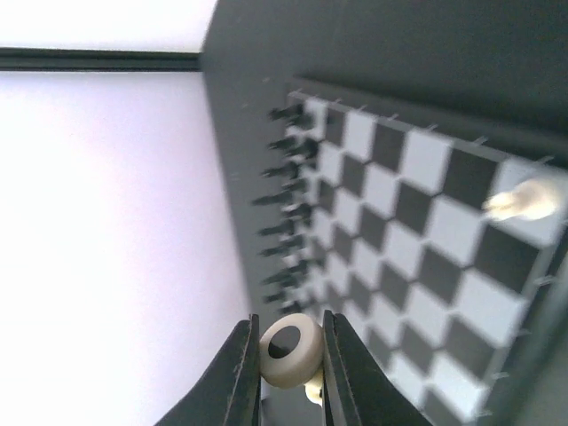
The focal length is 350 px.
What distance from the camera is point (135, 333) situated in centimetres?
64.2

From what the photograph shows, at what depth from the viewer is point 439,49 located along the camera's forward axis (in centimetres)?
20.4

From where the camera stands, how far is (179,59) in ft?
2.389

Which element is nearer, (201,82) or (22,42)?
(22,42)

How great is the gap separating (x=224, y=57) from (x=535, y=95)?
1.597 ft

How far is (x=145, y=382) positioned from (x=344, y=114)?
61.3 centimetres

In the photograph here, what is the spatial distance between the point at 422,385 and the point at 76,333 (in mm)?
592

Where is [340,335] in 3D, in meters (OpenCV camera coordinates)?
(0.013, 0.027, 0.077)

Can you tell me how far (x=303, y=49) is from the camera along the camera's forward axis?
337mm

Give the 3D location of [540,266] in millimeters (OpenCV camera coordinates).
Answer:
(120, 24, 158)

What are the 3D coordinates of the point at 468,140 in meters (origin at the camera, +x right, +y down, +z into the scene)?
(0.099, -0.039, 0.181)

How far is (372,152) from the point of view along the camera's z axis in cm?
25.0

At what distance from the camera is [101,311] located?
2.048 feet

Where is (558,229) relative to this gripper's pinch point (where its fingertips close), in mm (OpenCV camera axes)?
(118, -27, 54)

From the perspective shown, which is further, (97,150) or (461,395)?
(97,150)

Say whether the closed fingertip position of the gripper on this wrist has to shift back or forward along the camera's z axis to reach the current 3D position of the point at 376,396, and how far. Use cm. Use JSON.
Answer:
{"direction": "back", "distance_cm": 4.1}

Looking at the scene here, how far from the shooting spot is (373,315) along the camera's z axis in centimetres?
27.9

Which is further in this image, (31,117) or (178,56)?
(178,56)

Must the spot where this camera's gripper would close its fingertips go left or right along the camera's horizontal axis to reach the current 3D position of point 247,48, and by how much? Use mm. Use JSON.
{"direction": "left", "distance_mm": 47}

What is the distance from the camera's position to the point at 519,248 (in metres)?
0.166

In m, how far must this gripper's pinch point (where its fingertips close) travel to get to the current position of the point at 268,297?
0.349

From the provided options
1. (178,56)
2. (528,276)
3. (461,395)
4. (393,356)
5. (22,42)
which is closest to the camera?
(528,276)

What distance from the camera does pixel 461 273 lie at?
0.645 ft

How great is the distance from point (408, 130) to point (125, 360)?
636 millimetres

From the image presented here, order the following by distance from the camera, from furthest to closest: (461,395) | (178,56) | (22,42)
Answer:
(178,56)
(22,42)
(461,395)

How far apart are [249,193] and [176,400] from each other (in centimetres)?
43.0

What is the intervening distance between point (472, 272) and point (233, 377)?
0.173m
